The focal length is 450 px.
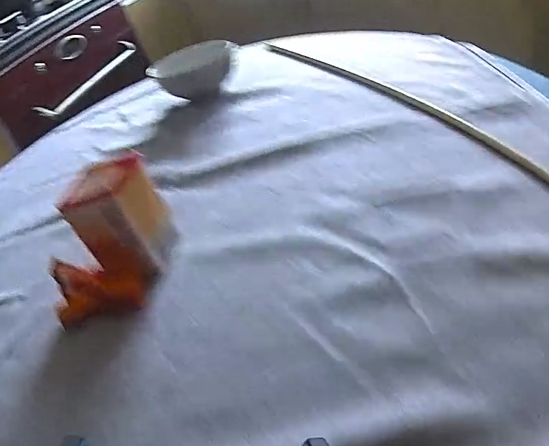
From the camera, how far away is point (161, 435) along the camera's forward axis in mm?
216

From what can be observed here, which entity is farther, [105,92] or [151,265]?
[105,92]

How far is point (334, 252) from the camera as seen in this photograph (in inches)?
11.66

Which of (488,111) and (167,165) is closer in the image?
(488,111)

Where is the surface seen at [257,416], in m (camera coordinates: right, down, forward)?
(-0.007, 0.098, 0.214)

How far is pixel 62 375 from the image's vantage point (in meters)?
0.27

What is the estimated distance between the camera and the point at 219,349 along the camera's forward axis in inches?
10.03

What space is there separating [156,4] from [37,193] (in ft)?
3.51

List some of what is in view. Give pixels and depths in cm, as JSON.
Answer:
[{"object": "wrapper", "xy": [96, 294], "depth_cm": 29.5}, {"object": "carton", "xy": [120, 220], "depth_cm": 28.9}]

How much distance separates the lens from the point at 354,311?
25.5 cm

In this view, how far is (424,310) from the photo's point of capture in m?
0.24

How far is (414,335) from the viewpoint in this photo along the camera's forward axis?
0.23 meters

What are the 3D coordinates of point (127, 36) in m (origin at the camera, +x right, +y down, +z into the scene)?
(-0.381, -0.551, 1.153)

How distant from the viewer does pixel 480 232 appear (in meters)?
0.28

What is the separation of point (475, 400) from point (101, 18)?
47.11 inches

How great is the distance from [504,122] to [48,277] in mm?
442

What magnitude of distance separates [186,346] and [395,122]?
287 mm

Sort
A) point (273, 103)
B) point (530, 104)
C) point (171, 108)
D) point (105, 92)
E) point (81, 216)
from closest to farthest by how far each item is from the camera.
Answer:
1. point (81, 216)
2. point (530, 104)
3. point (273, 103)
4. point (171, 108)
5. point (105, 92)
